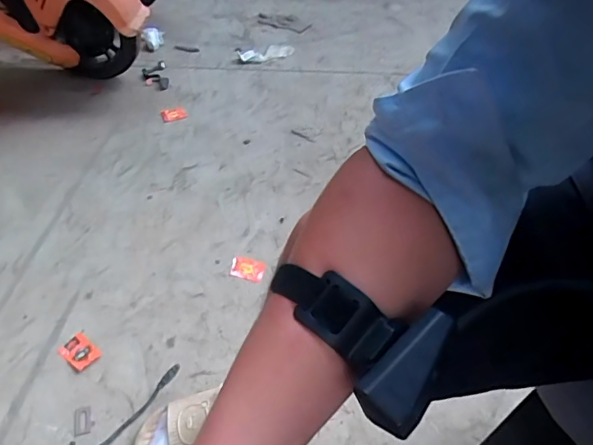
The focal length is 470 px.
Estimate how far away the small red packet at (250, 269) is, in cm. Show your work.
Edge pixels: (231, 263), (264, 273)
Real span ≈ 7.3 cm
Span in the image = √((264 − 231)² + (273 − 263)²) = 34 px
Depth = focal length × real span ÷ span in the image = 470 × 7.3 ÷ 34 = 100.9 cm
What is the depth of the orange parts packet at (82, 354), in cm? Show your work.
Edge pixels: (69, 339), (91, 364)
Real span ≈ 6.1 cm
Span in the image = √((91 − 69)² + (364 − 339)²) = 33 px
Depth = focal length × real span ÷ span in the image = 470 × 6.1 ÷ 33 = 86.9 cm
